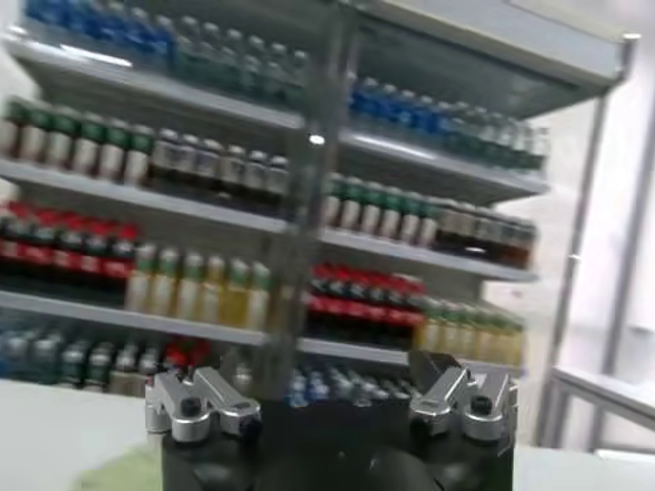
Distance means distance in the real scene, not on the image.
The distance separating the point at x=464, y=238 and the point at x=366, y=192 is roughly 40 cm.
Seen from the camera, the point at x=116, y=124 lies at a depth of 126 cm.
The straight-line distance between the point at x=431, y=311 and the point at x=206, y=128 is 103 cm.
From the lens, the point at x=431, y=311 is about 154 cm away.
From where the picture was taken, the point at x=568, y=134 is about 174 cm away.
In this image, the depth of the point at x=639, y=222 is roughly 251 cm.
